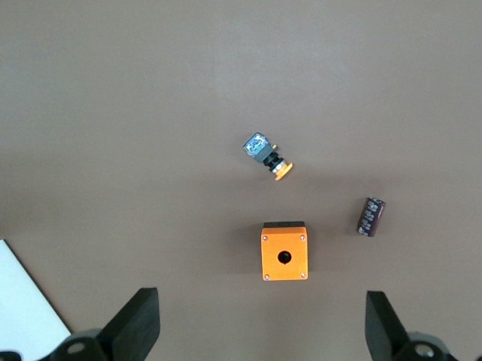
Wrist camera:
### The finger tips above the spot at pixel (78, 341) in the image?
Yes.

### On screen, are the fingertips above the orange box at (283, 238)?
No.

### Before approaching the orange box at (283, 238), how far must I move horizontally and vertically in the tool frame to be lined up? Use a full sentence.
The alignment correction needed for the orange box at (283, 238) in the end effector's frame is 0.6 cm right and 9.1 cm down.

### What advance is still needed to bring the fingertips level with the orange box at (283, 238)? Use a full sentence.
The axial distance from the jaws to the orange box is 38.2 cm.

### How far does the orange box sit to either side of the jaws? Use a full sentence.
The off-center distance of the orange box from the gripper centerline is 0.6 cm right.

